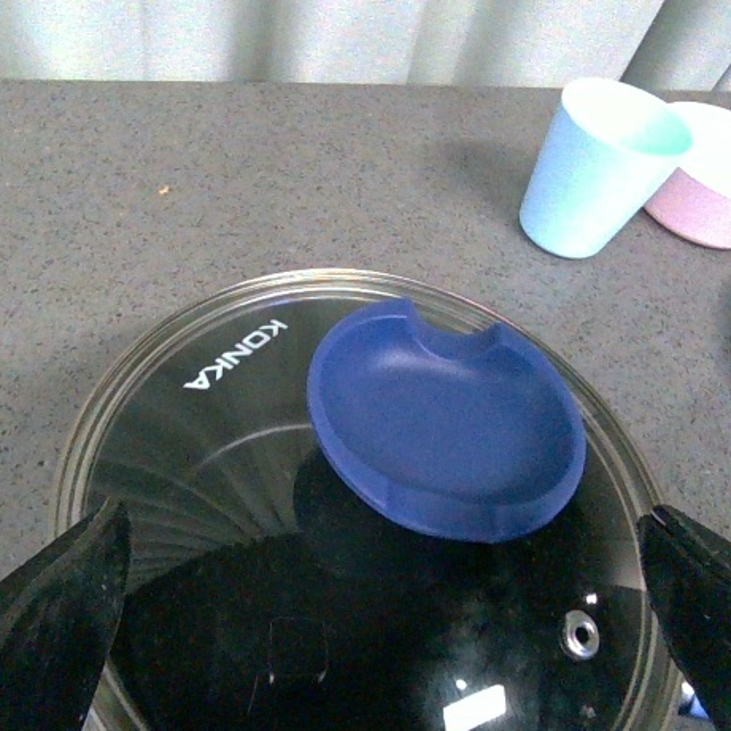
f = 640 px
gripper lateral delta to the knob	1.8 cm right
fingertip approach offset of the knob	3.9 cm
